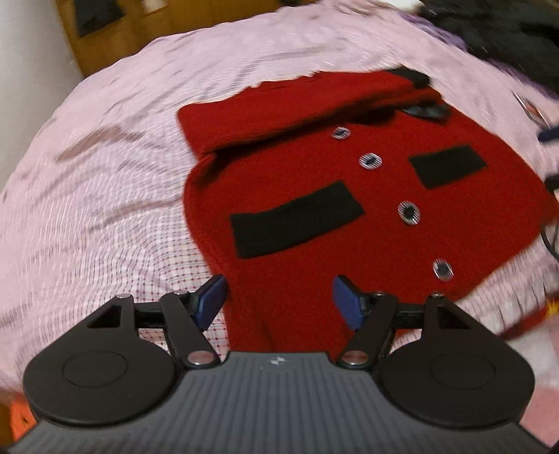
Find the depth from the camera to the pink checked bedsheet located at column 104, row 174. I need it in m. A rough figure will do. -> 0.35 meters
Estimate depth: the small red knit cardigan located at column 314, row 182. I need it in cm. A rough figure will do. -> 27 centimeters
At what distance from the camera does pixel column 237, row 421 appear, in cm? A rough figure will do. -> 4 centimeters
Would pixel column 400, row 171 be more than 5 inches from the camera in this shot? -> Yes
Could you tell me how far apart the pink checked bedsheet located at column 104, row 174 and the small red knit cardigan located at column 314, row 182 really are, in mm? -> 334 millimeters
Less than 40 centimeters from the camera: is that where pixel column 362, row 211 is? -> Yes
